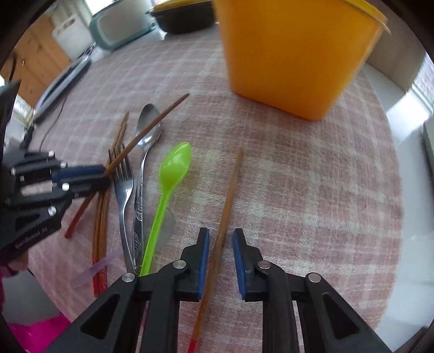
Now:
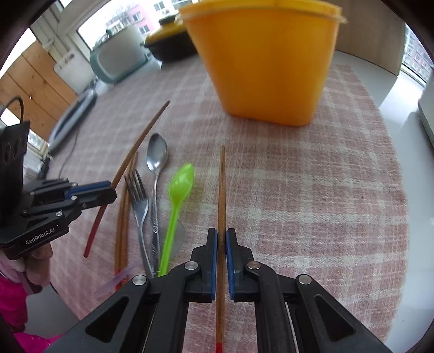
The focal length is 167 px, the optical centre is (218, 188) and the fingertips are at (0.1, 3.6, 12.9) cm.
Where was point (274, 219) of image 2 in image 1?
[277, 218]
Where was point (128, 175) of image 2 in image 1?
[113, 149]
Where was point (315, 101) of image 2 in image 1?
[334, 99]
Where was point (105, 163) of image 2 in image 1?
[90, 133]
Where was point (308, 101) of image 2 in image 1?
[327, 97]
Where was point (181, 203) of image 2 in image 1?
[173, 188]
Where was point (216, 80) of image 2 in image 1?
[232, 57]
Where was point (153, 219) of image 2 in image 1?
[138, 204]
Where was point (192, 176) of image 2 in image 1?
[188, 158]
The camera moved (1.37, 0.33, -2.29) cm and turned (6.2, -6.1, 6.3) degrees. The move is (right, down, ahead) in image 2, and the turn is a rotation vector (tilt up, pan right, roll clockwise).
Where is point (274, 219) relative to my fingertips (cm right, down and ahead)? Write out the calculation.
Match in image 1: (277, 218)
Lens distortion: small
Without the rotation = (277, 218) rotated by (-6.2, 6.1, -6.3) degrees = (304, 231)
Shift in x = 304 - 274 = 30 px
Pixels from centre = 304 - 218 = 86 px
Depth = (focal length * move right - pixels from centre * move ahead) / shift = (167 * 1.37 - 86 * (-2.29)) / 30 = (228.79 - (-196.94)) / 30 = 425.73 / 30 = 14.2 cm
Right of the camera ≈ 5.0 cm
Down from the camera ≈ 2.7 cm
Offset = (right, down, depth) - fingertips = (5.0, 2.7, 14.2) - (0.1, 3.6, 12.9) = (4.9, -0.9, 1.3) cm
Between the fingers? maybe
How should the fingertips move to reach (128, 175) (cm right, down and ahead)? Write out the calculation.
Match in image 1: (113, 149)
Lens distortion: too large to triangulate
Depth by eye ≈ 19.9 cm
Right of the camera ≈ -12.0 cm
Down from the camera ≈ -1.8 cm
Offset = (right, down, depth) - fingertips = (-12.0, -1.8, 19.9) - (0.1, 3.6, 12.9) = (-12.1, -5.4, 7.0) cm
Between the fingers? no
